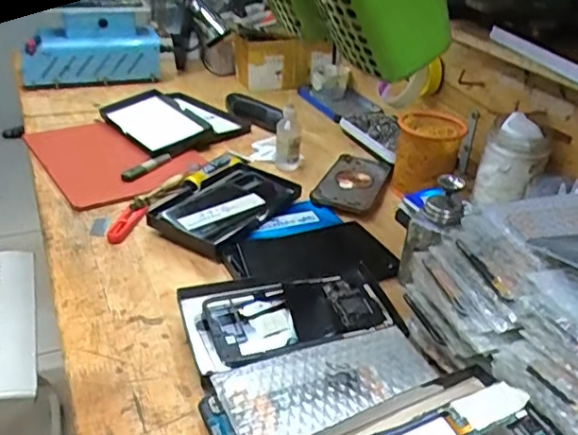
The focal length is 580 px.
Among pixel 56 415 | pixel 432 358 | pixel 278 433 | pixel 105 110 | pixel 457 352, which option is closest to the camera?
pixel 278 433

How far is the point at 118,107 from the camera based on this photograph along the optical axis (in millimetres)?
830

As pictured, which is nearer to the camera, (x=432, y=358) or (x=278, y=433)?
(x=278, y=433)

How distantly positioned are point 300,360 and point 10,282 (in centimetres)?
70.4

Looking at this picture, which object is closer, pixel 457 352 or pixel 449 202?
pixel 457 352

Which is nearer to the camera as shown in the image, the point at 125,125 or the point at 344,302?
the point at 344,302

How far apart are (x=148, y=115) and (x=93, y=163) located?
108 mm

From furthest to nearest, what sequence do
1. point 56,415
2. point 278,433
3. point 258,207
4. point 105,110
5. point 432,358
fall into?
point 56,415 > point 105,110 > point 258,207 > point 432,358 > point 278,433

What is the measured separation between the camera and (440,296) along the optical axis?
1.476ft

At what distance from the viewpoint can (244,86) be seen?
1.05m

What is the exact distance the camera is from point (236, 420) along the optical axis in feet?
1.34

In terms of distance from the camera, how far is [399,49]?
1.185 ft

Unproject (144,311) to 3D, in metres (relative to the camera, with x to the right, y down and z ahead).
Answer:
(-0.134, 0.087, 0.540)

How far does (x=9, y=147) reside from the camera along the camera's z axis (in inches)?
79.96

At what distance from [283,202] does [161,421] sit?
314mm

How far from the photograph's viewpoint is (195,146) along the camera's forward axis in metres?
0.79

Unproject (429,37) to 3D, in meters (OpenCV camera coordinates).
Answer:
(0.088, -0.113, 0.365)

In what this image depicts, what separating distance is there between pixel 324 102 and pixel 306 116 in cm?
4.0

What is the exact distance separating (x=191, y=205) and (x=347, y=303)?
23.1 centimetres

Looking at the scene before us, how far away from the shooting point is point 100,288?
56.6 cm

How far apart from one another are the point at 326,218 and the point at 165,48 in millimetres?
398

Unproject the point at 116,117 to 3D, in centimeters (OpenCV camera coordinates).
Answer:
(-25.2, -14.6, 85.1)

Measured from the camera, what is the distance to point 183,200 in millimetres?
673
